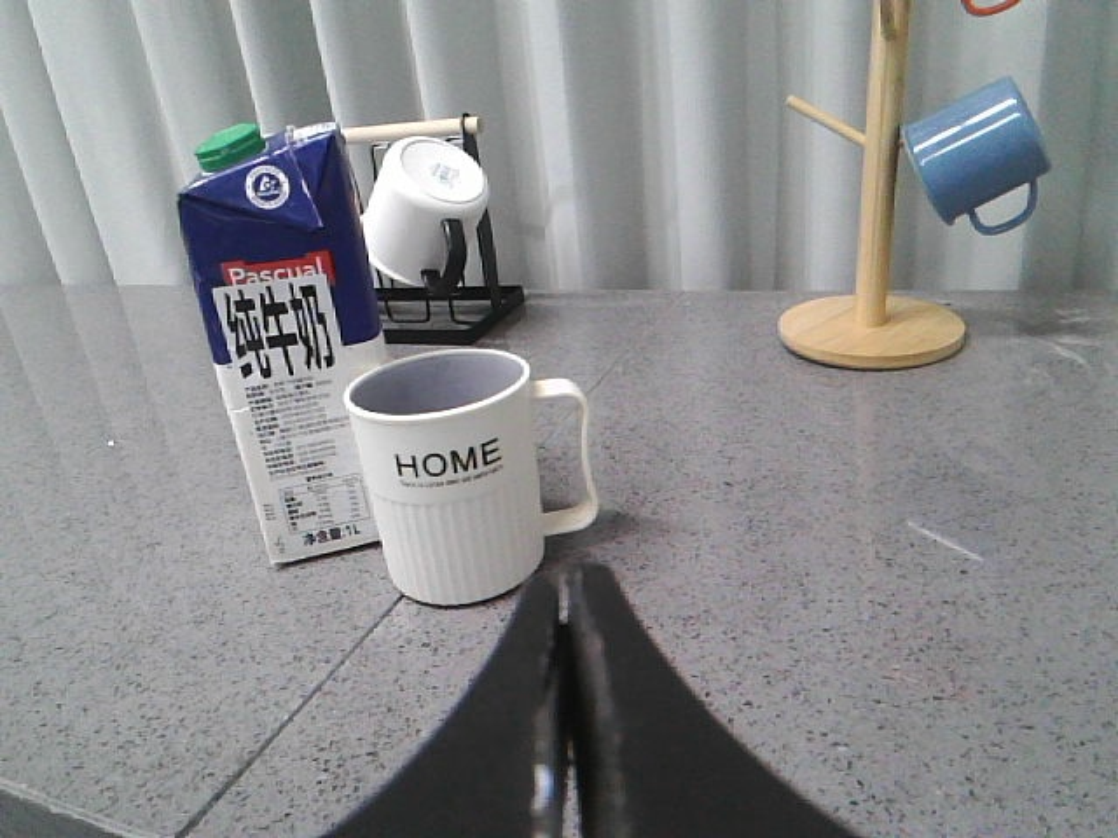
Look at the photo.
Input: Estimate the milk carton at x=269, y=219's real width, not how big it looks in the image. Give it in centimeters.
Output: Best guess: 7.6 centimeters.
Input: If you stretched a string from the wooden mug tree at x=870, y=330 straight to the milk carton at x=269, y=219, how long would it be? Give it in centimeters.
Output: Roughly 43.1 centimeters.
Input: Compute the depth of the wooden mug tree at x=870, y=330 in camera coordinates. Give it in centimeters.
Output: Roughly 62.4 centimeters from the viewpoint.
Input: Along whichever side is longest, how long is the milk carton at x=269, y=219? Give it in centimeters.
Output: Somewhere around 20.9 centimeters.
